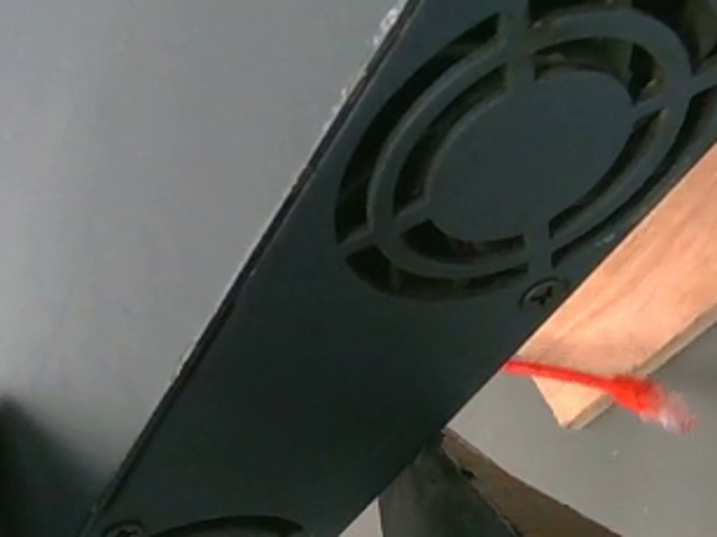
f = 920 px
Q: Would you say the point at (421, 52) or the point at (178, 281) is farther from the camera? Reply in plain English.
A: The farther one is the point at (178, 281).
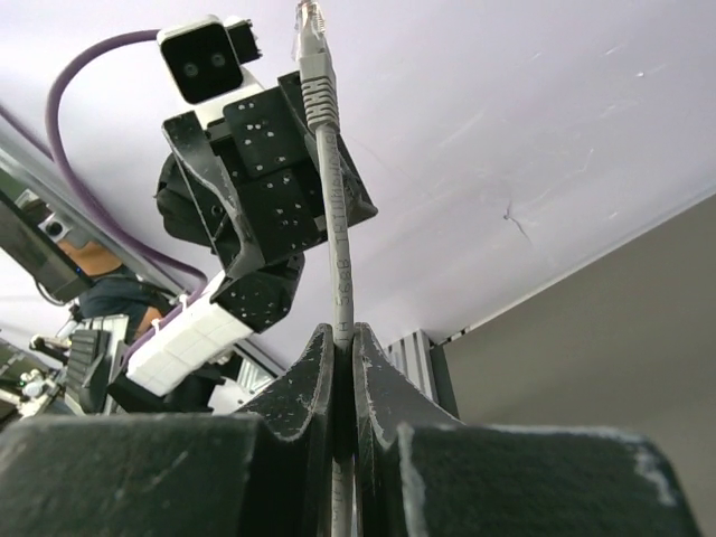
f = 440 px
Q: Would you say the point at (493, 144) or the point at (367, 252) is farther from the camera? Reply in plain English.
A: The farther one is the point at (367, 252).
